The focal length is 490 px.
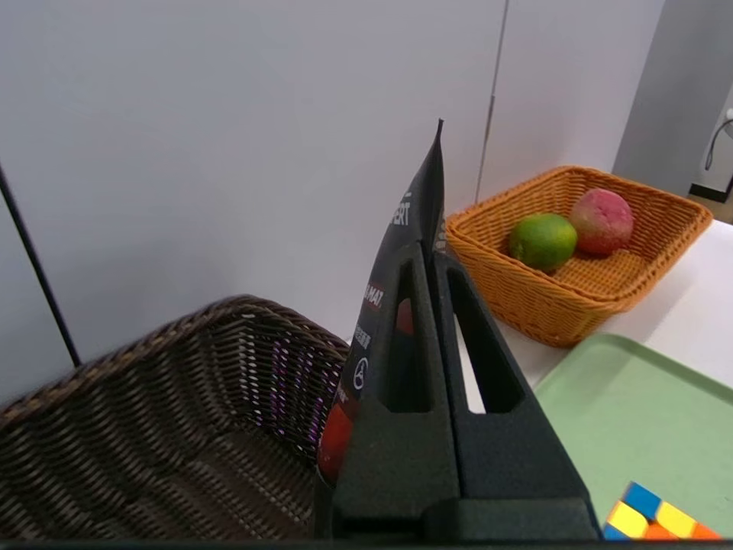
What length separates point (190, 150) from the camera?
0.958 feet

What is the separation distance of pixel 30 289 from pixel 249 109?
0.158 metres

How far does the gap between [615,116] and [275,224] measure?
622mm

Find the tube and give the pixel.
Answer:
(411, 221)

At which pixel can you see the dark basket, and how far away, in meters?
(127, 427), 0.317 meters

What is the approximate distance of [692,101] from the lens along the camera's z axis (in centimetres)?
98.2

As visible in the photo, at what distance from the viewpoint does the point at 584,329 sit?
44.3 centimetres

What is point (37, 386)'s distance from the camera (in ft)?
0.947

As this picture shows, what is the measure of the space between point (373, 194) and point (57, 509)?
31.1 cm

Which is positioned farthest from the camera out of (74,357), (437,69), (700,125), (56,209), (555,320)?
(700,125)

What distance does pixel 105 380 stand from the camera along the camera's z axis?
0.298 metres

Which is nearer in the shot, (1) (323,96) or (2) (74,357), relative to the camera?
(2) (74,357)

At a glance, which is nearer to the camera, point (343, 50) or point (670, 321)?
point (343, 50)

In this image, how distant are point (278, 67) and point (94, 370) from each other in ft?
0.706

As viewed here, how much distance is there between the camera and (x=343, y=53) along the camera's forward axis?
13.29 inches

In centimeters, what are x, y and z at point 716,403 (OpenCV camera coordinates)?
(30.3, 11.1, 40.9)

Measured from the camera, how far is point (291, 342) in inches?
13.43

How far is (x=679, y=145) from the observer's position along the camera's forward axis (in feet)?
3.429

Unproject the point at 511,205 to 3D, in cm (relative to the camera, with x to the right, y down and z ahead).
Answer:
(17.0, -8.1, 56.9)
